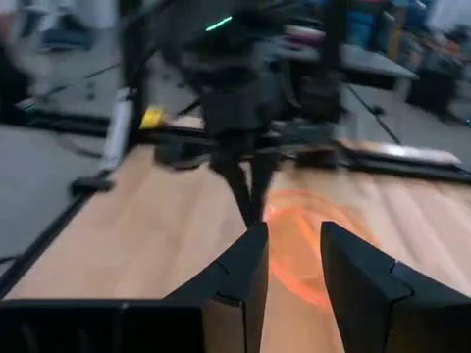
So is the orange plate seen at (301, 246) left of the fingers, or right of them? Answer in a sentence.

Compared with the jaws, the orange plate seen at (301, 246) is off to the right.

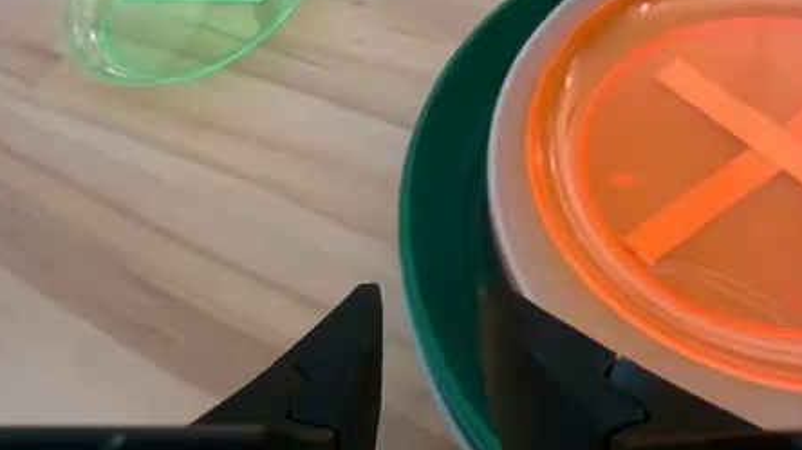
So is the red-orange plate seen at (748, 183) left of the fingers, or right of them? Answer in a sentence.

Compared with the jaws, the red-orange plate seen at (748, 183) is off to the right.

